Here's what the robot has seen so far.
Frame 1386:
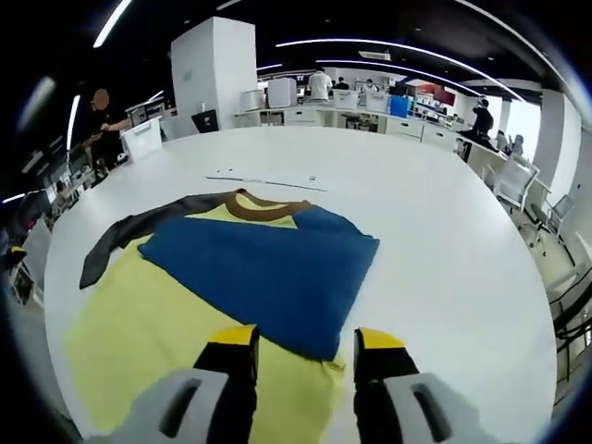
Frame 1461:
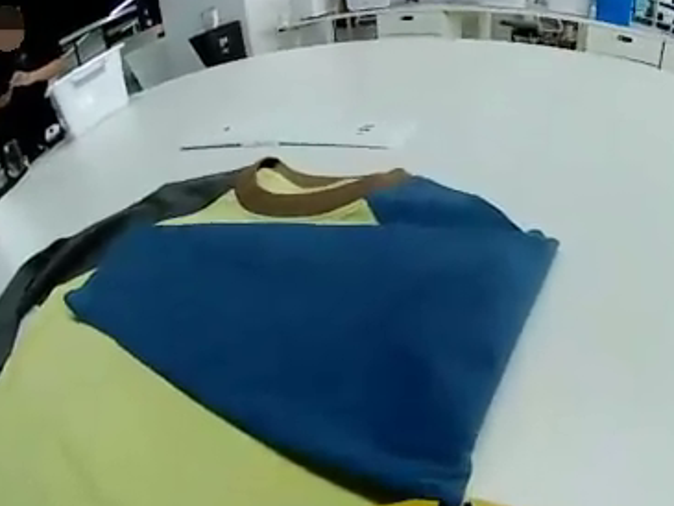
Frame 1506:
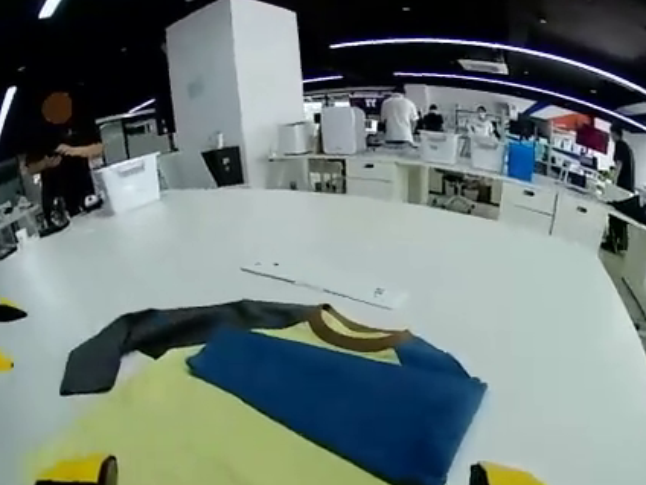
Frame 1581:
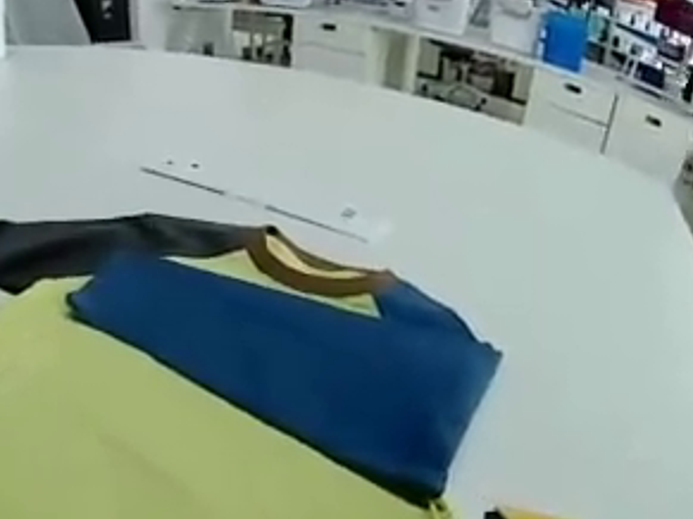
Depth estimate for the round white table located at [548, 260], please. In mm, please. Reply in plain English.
The round white table located at [548, 260] sits about 520 mm away.
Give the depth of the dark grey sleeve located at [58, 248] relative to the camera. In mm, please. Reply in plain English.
About 391 mm from the camera.
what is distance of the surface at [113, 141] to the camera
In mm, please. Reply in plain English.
Close to 623 mm.
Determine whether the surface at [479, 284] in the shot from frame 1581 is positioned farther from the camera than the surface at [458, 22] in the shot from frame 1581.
nope
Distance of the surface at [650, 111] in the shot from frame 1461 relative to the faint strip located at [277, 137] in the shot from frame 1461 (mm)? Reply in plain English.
~442 mm
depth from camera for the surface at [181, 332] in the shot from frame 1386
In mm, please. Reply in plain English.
Around 139 mm.
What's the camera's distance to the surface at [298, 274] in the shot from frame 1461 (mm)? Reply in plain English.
It's about 200 mm away.
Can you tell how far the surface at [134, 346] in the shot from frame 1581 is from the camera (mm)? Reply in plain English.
Roughly 313 mm.
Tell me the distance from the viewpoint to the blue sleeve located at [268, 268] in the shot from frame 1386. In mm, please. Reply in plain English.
Depth: 190 mm.
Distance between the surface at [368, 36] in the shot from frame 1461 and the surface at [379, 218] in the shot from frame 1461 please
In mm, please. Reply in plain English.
Roughly 3877 mm.
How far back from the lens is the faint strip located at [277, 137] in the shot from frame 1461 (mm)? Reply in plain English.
400 mm from the camera.
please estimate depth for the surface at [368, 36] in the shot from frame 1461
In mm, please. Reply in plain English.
The depth is 3455 mm.
